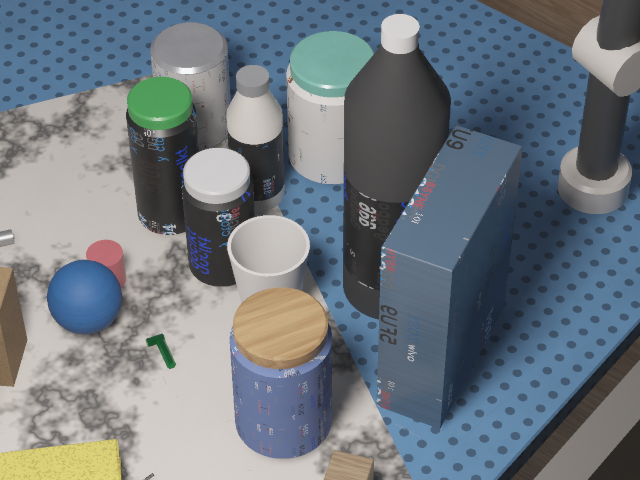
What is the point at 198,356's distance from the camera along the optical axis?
5.083ft

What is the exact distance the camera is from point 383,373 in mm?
1474

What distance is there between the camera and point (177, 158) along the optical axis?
5.152 ft

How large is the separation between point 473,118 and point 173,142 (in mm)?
351

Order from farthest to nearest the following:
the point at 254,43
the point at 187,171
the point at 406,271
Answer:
1. the point at 254,43
2. the point at 187,171
3. the point at 406,271

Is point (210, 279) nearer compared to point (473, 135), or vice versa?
point (473, 135)

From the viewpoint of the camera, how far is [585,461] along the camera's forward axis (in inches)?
33.02

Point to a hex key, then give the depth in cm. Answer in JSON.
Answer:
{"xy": [162, 349], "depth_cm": 154.5}

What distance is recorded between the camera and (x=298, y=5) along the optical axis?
6.152 ft

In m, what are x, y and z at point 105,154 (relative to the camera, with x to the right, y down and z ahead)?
(-0.212, -0.085, 1.722)

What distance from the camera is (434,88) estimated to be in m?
1.408

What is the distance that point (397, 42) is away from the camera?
1.369 metres

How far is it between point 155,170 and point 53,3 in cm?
38.4

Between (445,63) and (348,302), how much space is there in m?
0.342

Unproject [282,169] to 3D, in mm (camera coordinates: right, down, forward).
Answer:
(-36, -67, 1652)

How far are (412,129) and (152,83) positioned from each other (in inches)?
11.08

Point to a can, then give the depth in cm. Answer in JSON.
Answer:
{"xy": [200, 71], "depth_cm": 164.5}

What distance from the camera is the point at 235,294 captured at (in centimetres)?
159.8

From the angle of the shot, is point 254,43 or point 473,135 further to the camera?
point 254,43
